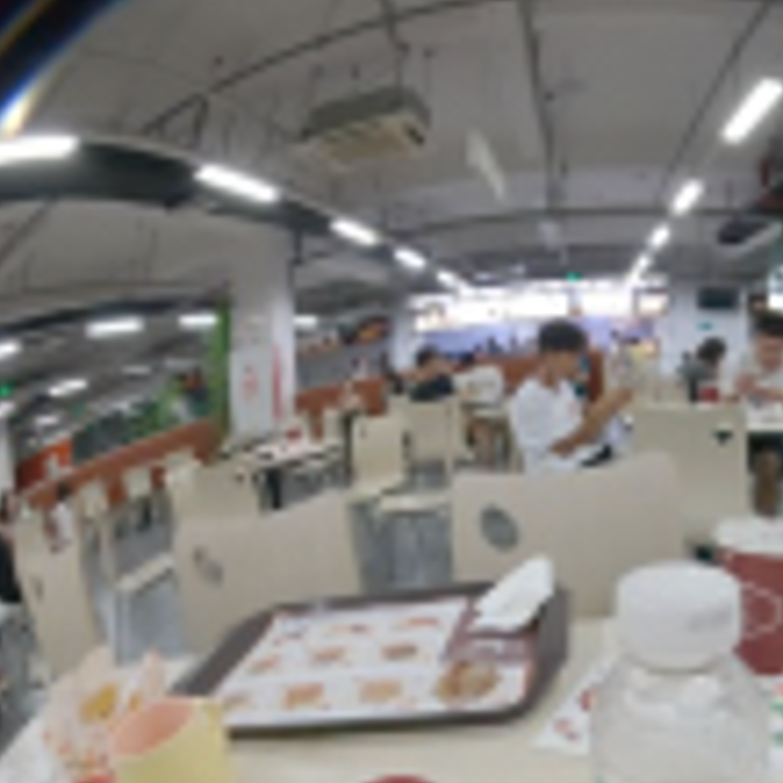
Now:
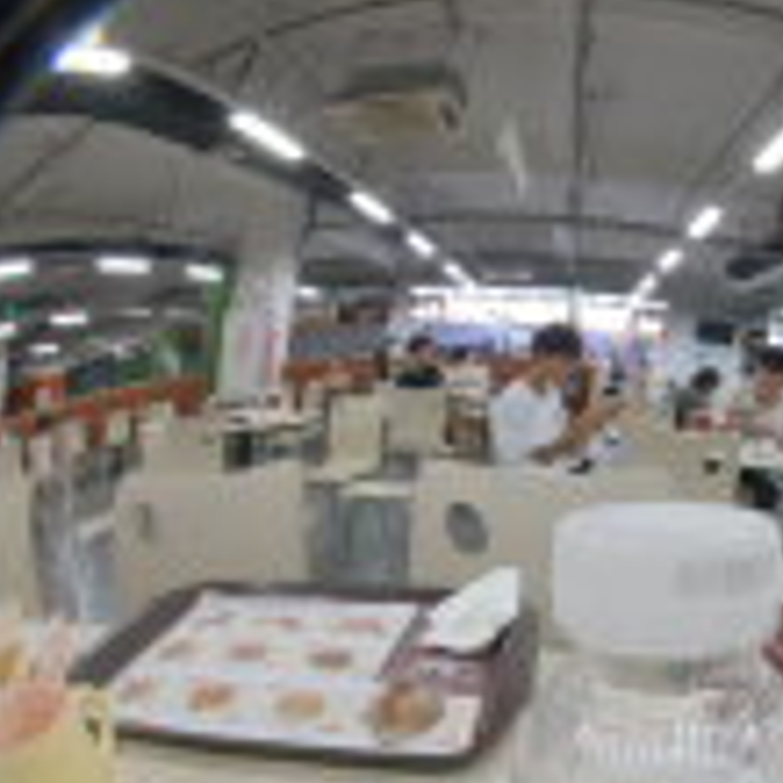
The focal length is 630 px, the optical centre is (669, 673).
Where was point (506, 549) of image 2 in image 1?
[536, 541]
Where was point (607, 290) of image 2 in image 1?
[603, 275]
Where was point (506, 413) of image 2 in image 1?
[522, 411]
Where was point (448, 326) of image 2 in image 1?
[452, 332]
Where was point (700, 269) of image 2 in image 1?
[691, 241]
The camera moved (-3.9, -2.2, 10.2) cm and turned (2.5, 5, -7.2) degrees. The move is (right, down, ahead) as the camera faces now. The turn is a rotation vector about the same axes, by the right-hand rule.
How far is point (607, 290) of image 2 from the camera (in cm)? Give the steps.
Match in image 1: (603, 275)
Lens distortion: too large to triangulate
Depth ≈ 711.4 cm
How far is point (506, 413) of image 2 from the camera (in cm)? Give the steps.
Match in image 1: (522, 411)
Lens distortion: too large to triangulate
Depth ≈ 235.2 cm
